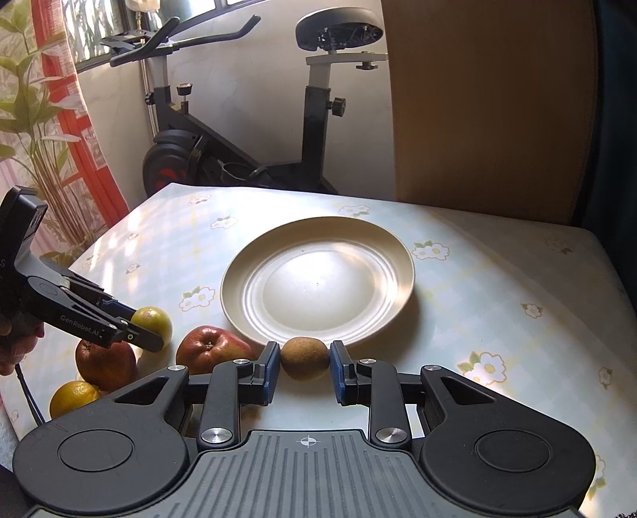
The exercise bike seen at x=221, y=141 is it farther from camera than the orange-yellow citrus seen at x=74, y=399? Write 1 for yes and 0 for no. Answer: 1
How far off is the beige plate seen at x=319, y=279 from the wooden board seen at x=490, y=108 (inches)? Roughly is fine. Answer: 13
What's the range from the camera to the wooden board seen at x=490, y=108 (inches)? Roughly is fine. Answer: 12
